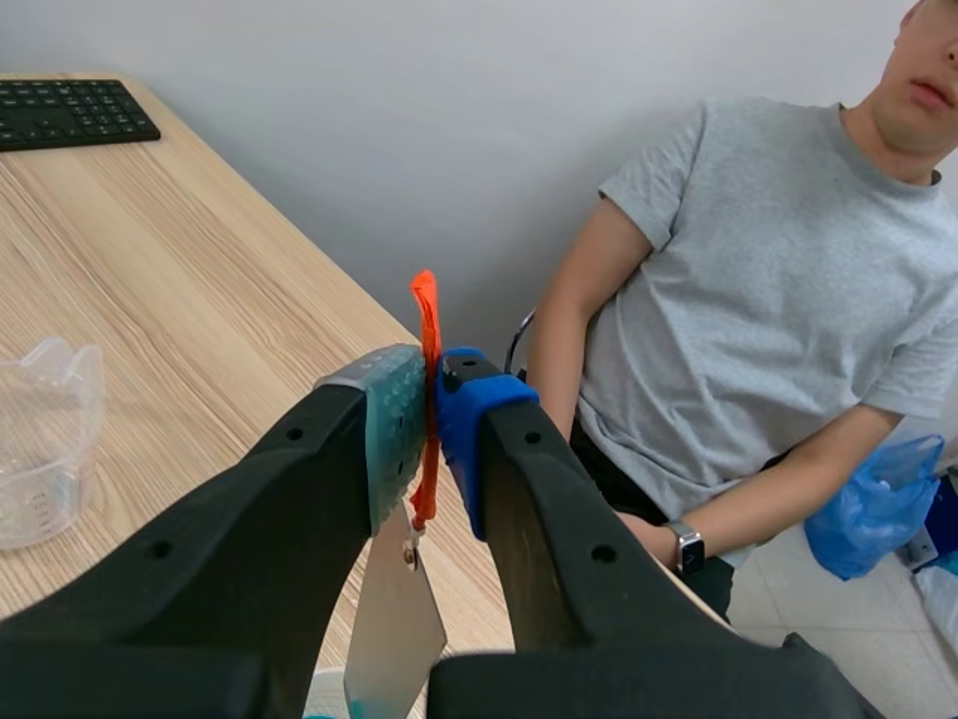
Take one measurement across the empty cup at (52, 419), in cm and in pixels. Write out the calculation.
True size ≈ 12.8 cm
Opposite edges: (52, 337), (52, 537)
Apparent size = 537 − 337 = 200 px
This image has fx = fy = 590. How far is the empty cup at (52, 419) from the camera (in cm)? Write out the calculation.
Distance = focal length × true size / apparent size = 590 × 12.8 / 200 = 37.8 cm
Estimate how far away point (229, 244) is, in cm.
62.9
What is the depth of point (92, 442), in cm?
35.1
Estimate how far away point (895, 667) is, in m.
1.56
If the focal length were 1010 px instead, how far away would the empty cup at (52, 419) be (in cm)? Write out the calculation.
Distance = focal length × true size / apparent size = 1010 × 12.8 / 200 = 64.6 cm
